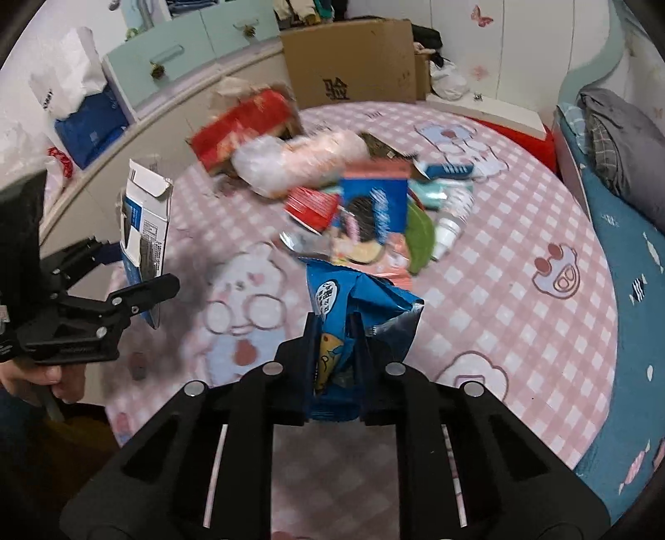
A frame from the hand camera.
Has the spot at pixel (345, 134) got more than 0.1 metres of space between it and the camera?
yep
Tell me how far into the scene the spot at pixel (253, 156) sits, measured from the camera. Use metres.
0.217 metres
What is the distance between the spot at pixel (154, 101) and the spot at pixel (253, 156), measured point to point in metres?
0.762 metres
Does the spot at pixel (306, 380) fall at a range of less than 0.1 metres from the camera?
yep
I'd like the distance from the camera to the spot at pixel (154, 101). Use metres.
0.578 metres
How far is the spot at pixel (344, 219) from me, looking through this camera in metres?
0.162 metres
